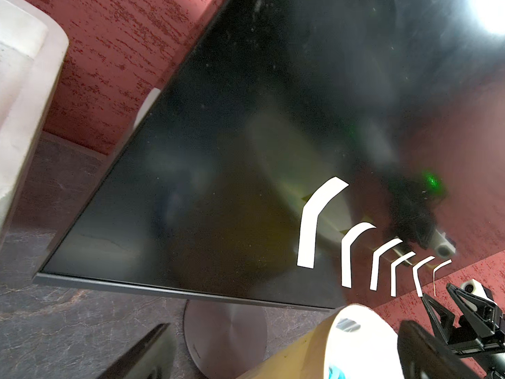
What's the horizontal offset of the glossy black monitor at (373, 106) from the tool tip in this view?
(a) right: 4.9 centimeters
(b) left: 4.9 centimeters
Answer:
(a) right: 4.9 centimeters
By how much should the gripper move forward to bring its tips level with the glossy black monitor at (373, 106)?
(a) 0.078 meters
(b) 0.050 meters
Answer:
(a) 0.078 meters
